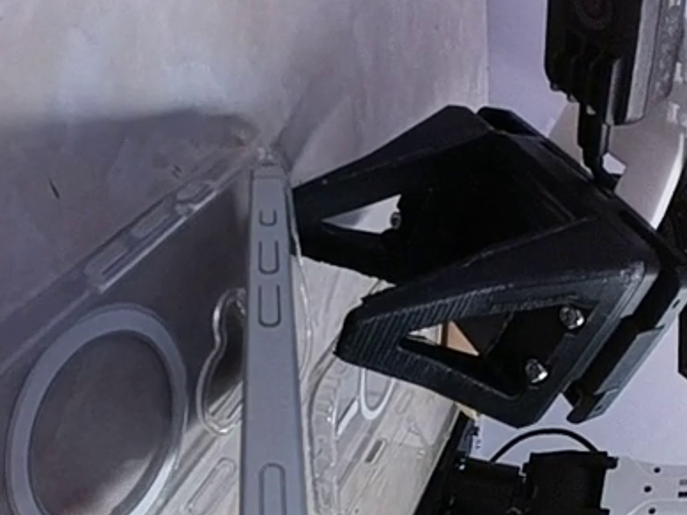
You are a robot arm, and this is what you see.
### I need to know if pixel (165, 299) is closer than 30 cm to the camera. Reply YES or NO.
YES

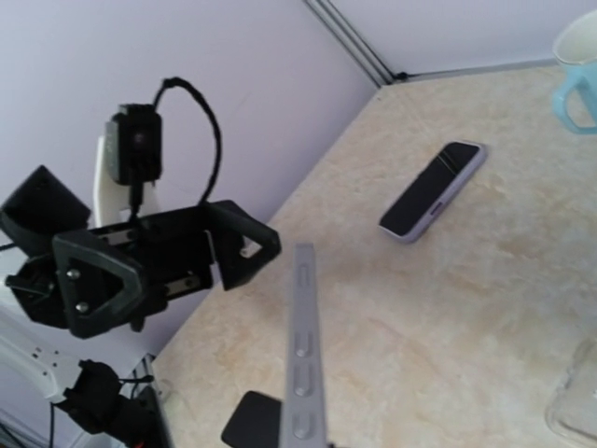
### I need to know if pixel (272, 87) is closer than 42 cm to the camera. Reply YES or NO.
NO

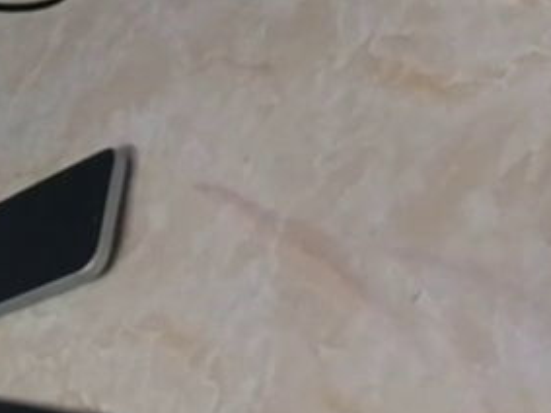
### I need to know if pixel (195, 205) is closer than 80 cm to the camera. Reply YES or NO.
YES

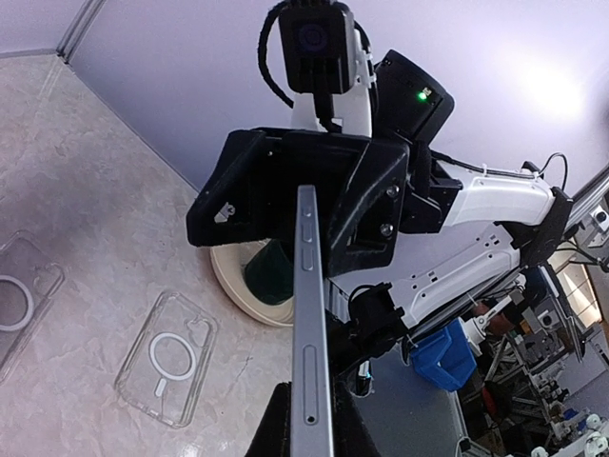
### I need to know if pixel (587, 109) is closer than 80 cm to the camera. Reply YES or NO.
YES

